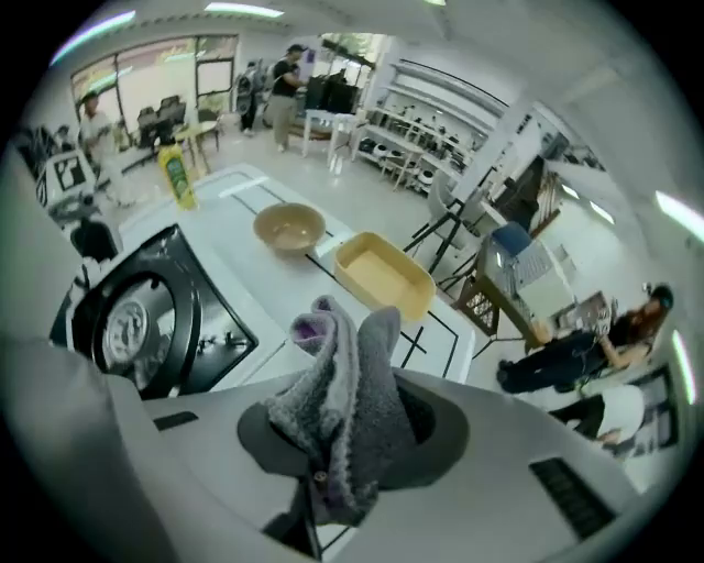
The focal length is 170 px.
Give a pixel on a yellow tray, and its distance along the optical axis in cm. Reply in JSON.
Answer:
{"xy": [383, 275], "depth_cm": 29.7}

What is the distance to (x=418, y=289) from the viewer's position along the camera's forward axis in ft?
0.96

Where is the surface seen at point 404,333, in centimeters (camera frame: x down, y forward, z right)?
(7.8, 25.3, 7.9)

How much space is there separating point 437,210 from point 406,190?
1590 mm

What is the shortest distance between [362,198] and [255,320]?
2.19 meters

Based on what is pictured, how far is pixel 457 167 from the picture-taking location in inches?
85.49

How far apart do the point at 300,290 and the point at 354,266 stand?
0.329ft

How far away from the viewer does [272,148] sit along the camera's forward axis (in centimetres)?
227.4

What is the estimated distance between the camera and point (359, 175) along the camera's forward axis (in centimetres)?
232.6

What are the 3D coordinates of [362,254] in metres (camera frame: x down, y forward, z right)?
(-0.056, 0.304, 0.014)

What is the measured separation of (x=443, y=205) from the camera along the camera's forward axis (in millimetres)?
1081

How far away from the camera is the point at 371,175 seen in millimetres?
2420

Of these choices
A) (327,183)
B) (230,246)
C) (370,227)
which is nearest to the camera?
(230,246)

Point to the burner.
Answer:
(132,329)

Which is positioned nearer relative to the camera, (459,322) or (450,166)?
(459,322)

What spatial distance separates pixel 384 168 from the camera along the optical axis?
2.47m

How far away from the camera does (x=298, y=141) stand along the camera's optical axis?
2643mm

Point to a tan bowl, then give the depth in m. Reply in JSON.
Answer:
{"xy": [289, 229], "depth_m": 0.284}

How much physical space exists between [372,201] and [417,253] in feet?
3.01
